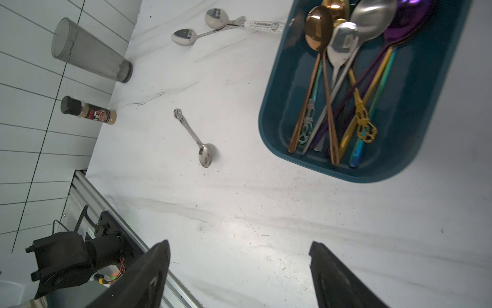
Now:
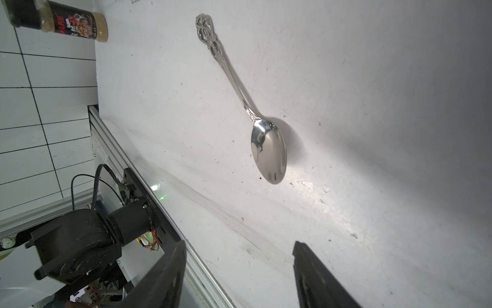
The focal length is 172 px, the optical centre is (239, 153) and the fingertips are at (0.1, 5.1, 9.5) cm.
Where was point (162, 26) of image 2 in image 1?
[155, 114]
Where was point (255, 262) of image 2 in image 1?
[205, 236]
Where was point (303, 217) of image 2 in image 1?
[225, 186]
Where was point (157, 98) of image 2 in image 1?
[145, 150]
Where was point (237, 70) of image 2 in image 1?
[192, 128]
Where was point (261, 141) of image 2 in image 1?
[202, 151]
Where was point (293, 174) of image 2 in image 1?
[217, 166]
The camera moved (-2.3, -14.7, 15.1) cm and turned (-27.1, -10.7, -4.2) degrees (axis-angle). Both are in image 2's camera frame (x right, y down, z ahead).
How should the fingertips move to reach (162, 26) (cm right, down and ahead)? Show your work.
Same point in image 1: (155, 114)
Lens distortion: small
With the camera's turn undone = (155, 114) rotated by (27.1, 10.7, 4.2) degrees = (183, 11)
Shift in x = 183 - 162 = 21 px
Pixels from centre = 183 - 239 = -56 px
Depth = (focal length * move right - pixels from centre * move ahead) / shift = (172 * (-2.3) - (-56) * 15.1) / 21 = (-395.6 - (-845.6)) / 21 = 450 / 21 = 21.4 cm
Right of the camera ≈ -9.5 cm
Down from the camera ≈ -14.8 cm
From the fingertips = (right, down, depth) - fingertips = (-9.5, -14.8, 21.4) - (0.1, 5.1, 9.5) = (-9.6, -19.9, 11.9) cm
Is that point where the fingertips would close? no
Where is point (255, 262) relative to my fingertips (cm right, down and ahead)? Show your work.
Same point in image 1: (205, 236)
Lens distortion: small
With the camera's turn undone = (205, 236) rotated by (27.1, 10.7, 4.2) degrees = (237, 147)
Shift in y = 147 - 262 = -115 px
Pixels from centre = 147 - 153 = -6 px
Depth = (focal length * move down - pixels from centre * move ahead) / shift = (172 * (-14.7) - (-6) * 15.1) / (-115) = (-2528.4 - (-90.6)) / (-115) = -2437.8 / (-115) = 21.2 cm
Right of the camera ≈ 2.0 cm
Down from the camera ≈ 12.5 cm
From the fingertips = (right, down, depth) - fingertips = (2.0, 12.5, 21.2) - (0.1, 5.1, 9.5) = (1.9, 7.4, 11.7) cm
Is that point where the fingertips would close? no
